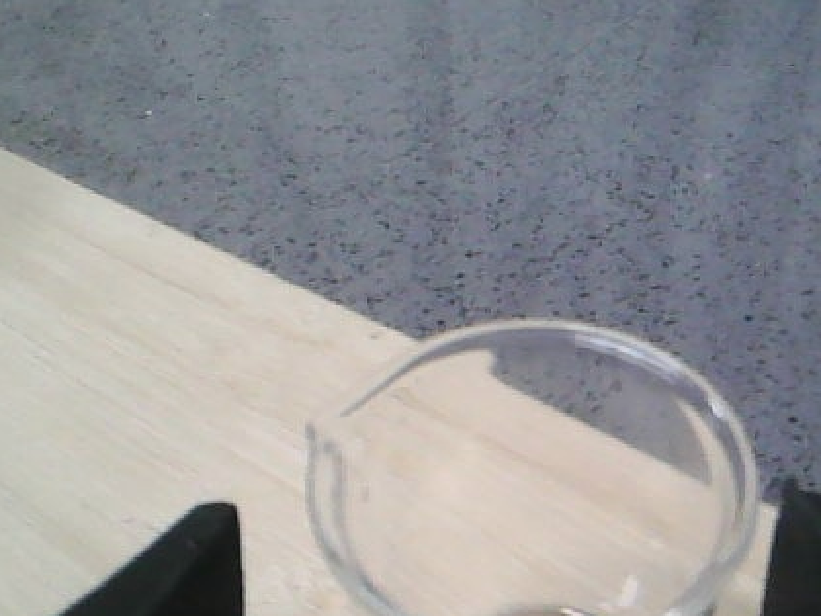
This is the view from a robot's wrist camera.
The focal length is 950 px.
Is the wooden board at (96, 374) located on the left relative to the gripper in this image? Yes.
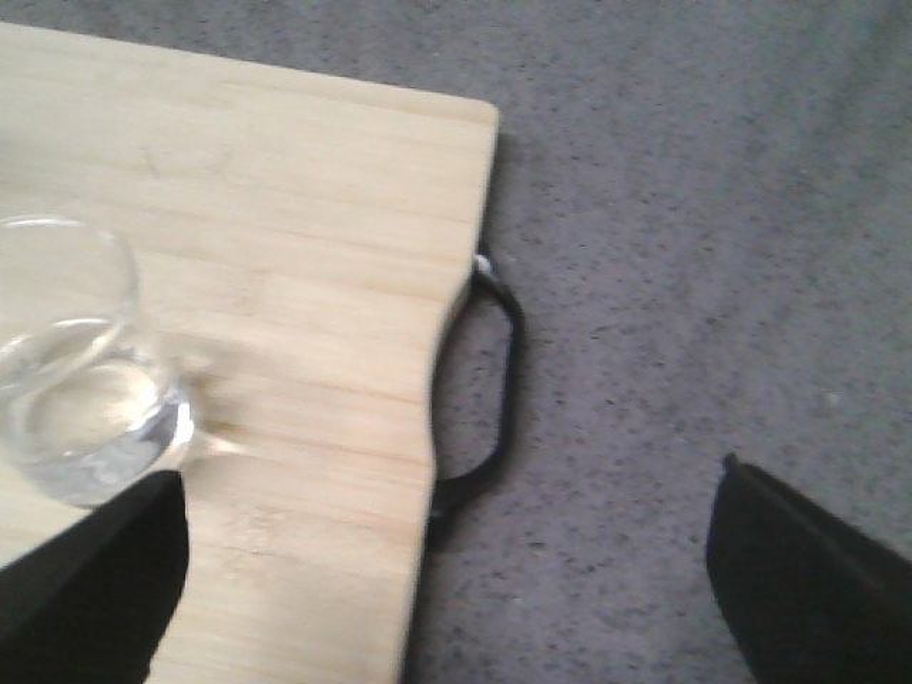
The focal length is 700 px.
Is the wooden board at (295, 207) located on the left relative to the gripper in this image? Yes.
